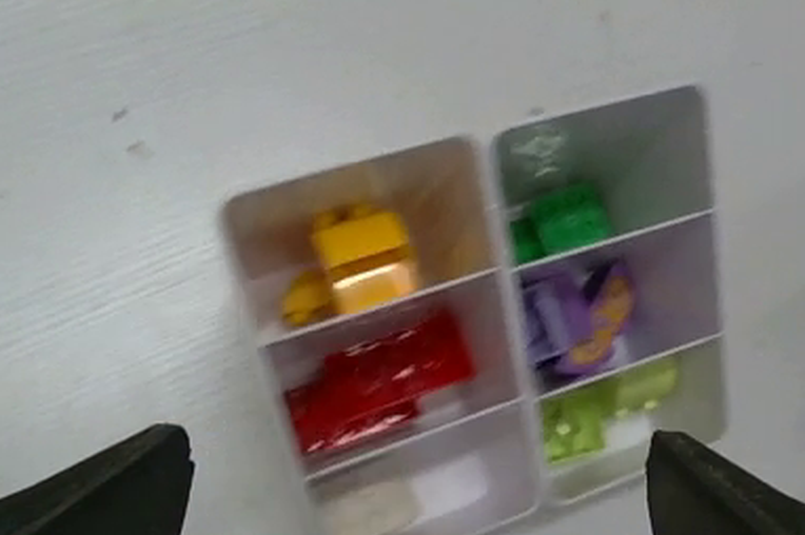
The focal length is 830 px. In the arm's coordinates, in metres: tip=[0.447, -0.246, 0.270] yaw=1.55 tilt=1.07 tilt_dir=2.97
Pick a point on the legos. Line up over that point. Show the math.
Legos: pixel (382, 380)
Spot straight below the gripper: (311, 469)
Error right in the picture ≈ 0.035 m
Error up in the picture ≈ 0.040 m
Picture right, in the arm's axes = (cos(yaw), sin(yaw)) = (cos(1.55), sin(1.55)) = (0.021, 1.000)
Picture up, in the arm's axes = (-sin(yaw), cos(yaw)) = (-1.000, 0.021)
Move = error right × picture right + error up × picture up = 0.035 × (0.021, 1.000) + 0.040 × (-1.000, 0.021) = (-0.039, 0.036) m
New position = tip + move = (0.447, -0.246) + (-0.039, 0.036) = (0.408, -0.210) m
Length of the move = √((-0.039)² + 0.036²) = 0.053 m
Lined up already (within 0.02 m)? 0.053 ≥ 0.02, so no
